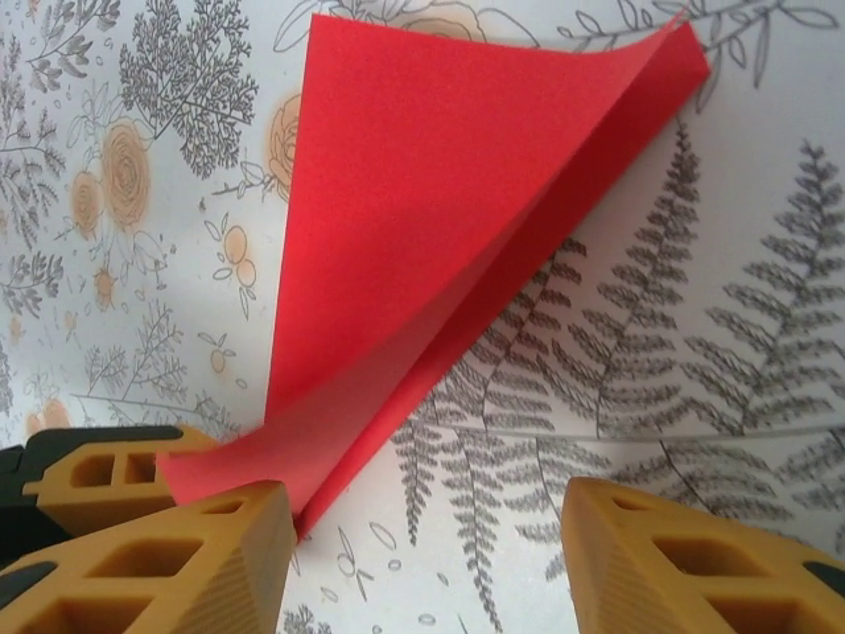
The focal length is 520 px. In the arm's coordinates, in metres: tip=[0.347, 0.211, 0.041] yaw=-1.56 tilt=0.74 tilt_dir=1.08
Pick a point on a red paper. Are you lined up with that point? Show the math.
Red paper: pixel (453, 157)
Where the gripper would land if lowered straight down: (502, 459)
Gap right in the picture: about -0.010 m
Gap up in the picture: about 0.065 m
Picture right, in the arm's axes = (cos(yaw), sin(yaw)) = (cos(-1.56), sin(-1.56)) = (0.011, -1.000)
Picture up, in the arm's axes = (-sin(yaw), cos(yaw)) = (1.000, 0.011)
Move = gap right * picture right + gap up * picture up = -0.010 * (0.011, -1.000) + 0.065 * (1.000, 0.011) = (0.065, 0.011) m
Goal = tip + move = (0.347, 0.211) + (0.065, 0.011) = (0.412, 0.222) m
Length of the move = sqrt(0.065^2 + 0.011^2) = 0.066 m
Lined up (within 0.02 m)? 0.066 >= 0.02, so no
